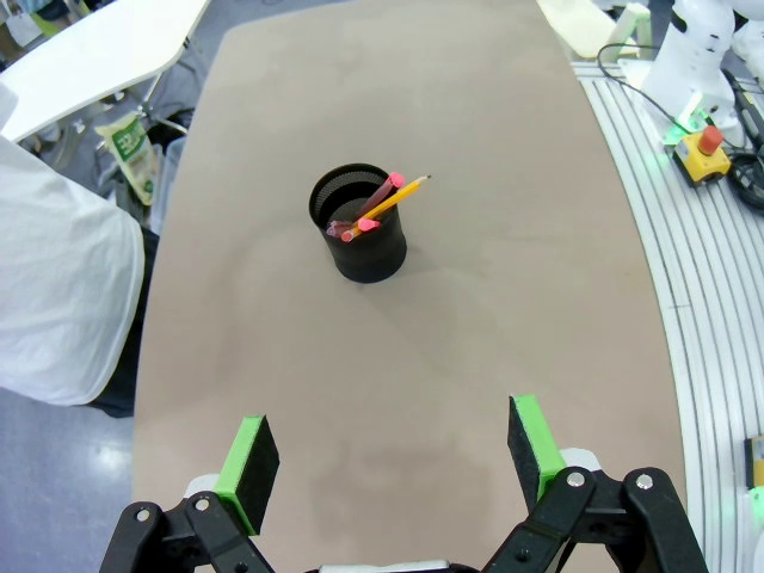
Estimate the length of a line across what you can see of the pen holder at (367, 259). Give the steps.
Actual size ≈ 12.4 cm
Opposite edges: (341, 167), (374, 282)
Apparent size = √((374 - 341)² + (282 - 167)²) = 120 px
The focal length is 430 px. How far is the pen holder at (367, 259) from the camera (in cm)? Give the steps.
Depth = focal length × actual size / apparent size = 430 × 12.4 / 120 = 44.4 cm
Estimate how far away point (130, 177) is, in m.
1.490
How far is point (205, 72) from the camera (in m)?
2.067
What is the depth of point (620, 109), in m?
0.671
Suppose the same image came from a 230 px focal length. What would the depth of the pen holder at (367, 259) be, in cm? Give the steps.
Depth = focal length × actual size / apparent size = 230 × 12.4 / 120 = 23.8 cm
